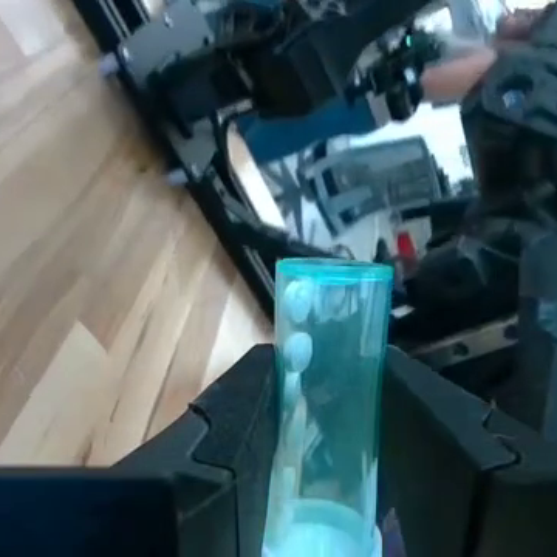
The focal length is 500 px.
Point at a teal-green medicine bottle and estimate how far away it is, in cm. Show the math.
Pixel: (330, 389)
Endpoints: (279, 406), (380, 411)
Size in pixels = √((380 − 279)² + (411 − 406)²) = 101 px
Physical size ≈ 1.9 cm
Distance from the camera = focal length × physical size ÷ size in pixels = 500 × 1.9 ÷ 101 = 9.4 cm
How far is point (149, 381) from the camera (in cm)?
36.0
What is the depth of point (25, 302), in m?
0.279
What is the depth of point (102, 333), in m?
0.328
